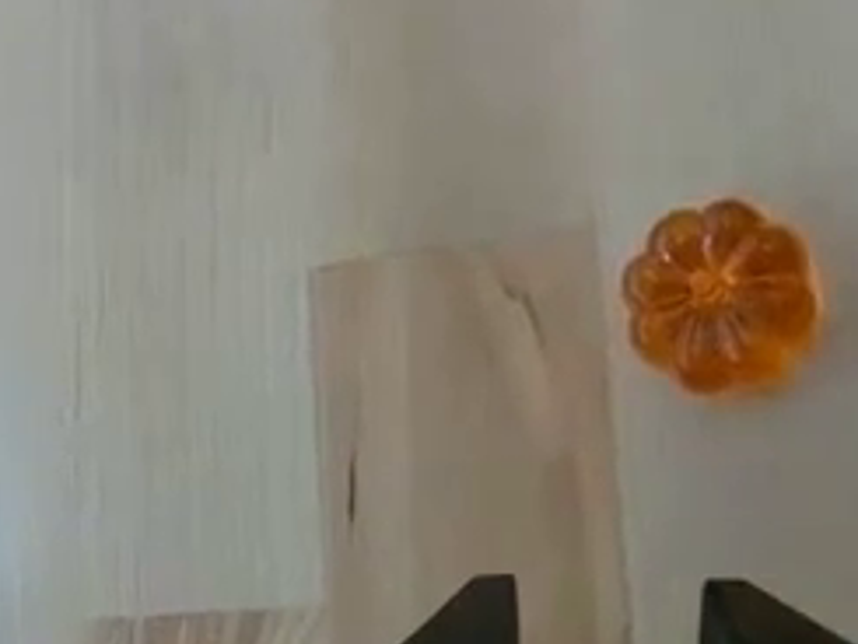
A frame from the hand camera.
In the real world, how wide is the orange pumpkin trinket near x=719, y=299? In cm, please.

2.3 centimetres

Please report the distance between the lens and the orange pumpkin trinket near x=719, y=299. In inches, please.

5.3 inches

